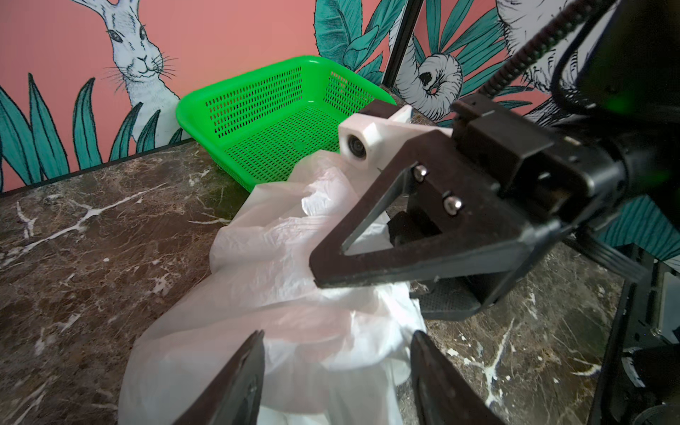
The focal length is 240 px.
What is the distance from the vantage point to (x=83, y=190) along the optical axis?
0.373 m

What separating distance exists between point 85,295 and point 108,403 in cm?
12.5

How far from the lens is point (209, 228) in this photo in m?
0.374

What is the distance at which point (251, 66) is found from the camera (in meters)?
0.506

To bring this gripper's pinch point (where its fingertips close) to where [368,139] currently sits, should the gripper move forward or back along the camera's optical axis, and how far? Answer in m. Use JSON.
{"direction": "forward", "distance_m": 0.062}

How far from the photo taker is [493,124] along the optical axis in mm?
99

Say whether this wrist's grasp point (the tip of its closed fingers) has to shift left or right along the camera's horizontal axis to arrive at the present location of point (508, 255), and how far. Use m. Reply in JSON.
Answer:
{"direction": "right", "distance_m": 0.061}

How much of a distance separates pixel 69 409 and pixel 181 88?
447mm

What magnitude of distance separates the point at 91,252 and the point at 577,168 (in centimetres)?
48.3

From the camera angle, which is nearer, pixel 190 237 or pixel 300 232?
pixel 300 232

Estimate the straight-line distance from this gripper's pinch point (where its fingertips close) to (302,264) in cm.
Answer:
3.6

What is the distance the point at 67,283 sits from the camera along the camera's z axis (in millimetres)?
297

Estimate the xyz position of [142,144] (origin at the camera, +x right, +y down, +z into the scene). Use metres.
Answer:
(-0.368, -0.111, 0.458)

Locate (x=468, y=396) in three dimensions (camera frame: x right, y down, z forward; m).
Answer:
(0.035, 0.046, 0.061)

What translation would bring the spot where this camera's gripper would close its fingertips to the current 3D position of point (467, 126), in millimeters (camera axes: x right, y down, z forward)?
(58, -83, 9)

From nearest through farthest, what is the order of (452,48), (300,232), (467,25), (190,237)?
(300,232)
(190,237)
(467,25)
(452,48)

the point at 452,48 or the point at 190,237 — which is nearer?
the point at 190,237

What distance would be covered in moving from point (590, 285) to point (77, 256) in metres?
0.825

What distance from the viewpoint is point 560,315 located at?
0.393 meters

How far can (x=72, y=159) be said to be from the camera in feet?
1.315

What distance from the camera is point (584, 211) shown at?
0.278 feet

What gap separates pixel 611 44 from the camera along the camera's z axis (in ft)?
0.333

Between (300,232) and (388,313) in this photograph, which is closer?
(388,313)

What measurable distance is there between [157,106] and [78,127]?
0.115 meters

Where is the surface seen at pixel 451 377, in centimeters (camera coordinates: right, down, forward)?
(3.3, 4.5, 6.7)

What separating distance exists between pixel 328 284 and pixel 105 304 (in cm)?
34.7

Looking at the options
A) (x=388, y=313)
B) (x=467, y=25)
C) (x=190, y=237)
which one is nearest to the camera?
(x=388, y=313)
